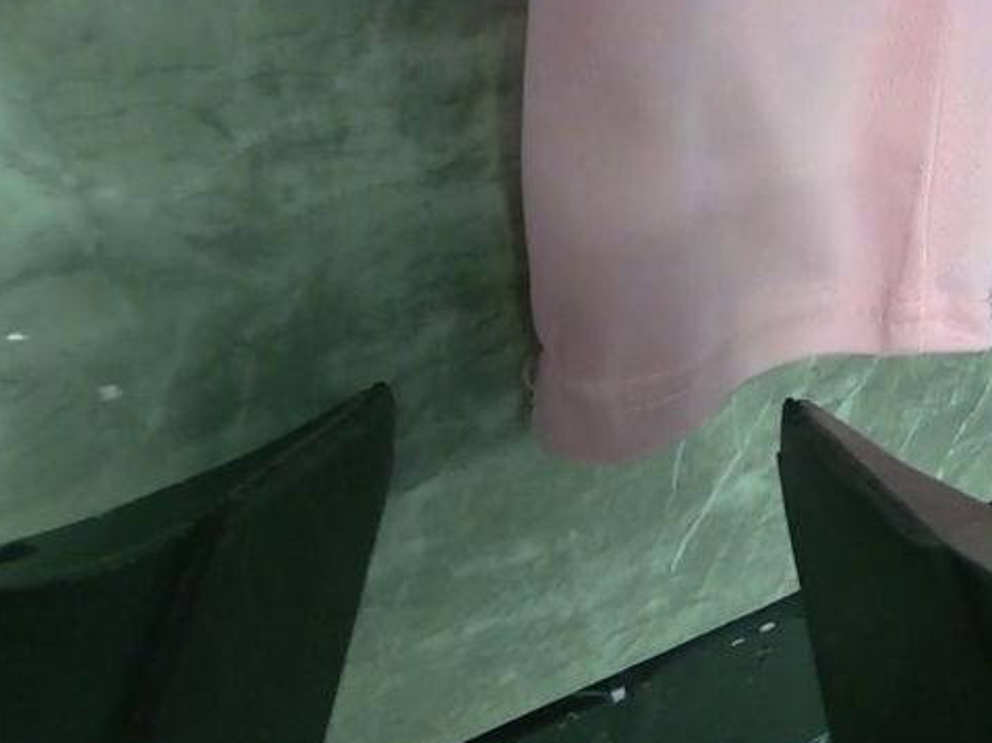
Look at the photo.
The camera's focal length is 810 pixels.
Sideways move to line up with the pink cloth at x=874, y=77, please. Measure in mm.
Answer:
58 millimetres to the right
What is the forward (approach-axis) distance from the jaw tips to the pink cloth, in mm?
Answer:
61 millimetres
